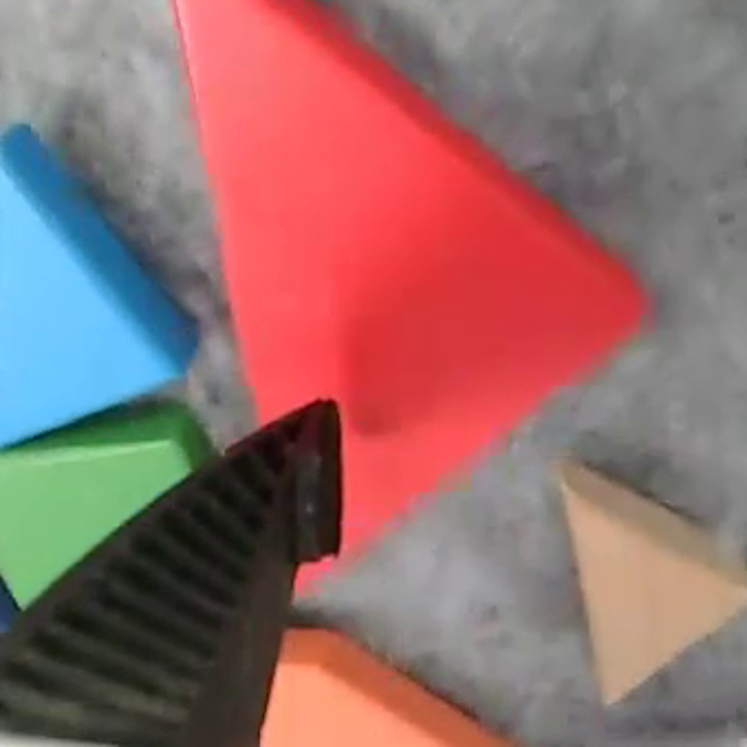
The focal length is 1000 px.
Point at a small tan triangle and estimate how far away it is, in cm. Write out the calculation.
Location: (648, 593)
Edges: (579, 585), (737, 555)
Apparent size = sqrt((737 - 579)**2 + (585 - 555)**2) = 161 px
True size ~ 2.3 cm
Distance from the camera = focal length * true size / apparent size = 1000 * 2.3 / 161 = 14.3 cm
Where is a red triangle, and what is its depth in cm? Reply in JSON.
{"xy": [360, 283], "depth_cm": 11.8}
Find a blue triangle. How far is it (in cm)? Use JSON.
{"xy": [60, 305], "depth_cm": 12.0}
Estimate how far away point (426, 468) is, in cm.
13.2
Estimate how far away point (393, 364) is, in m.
0.123
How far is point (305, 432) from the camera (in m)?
0.114
